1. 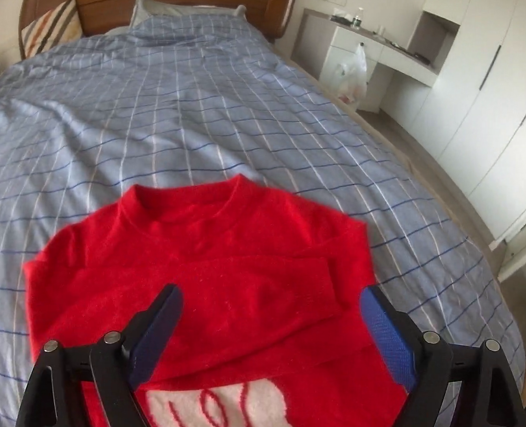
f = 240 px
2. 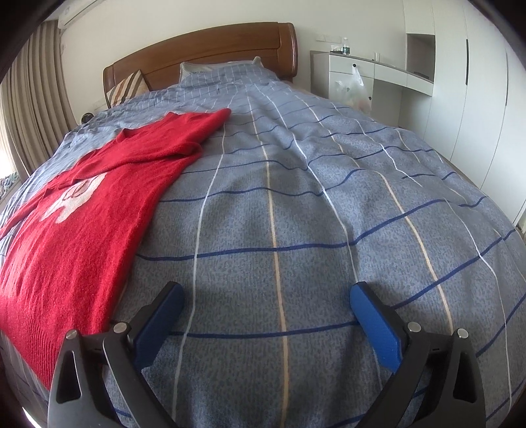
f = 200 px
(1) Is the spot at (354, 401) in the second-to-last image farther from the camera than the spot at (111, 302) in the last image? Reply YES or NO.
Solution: YES
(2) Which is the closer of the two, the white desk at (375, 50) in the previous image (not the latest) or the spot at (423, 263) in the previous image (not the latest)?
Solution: The spot at (423, 263) in the previous image (not the latest)
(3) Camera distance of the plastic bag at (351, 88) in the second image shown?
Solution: ~112.2 cm
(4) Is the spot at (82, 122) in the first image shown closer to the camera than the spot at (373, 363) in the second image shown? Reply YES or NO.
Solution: NO
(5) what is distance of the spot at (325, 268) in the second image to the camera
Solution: ~10.6 cm
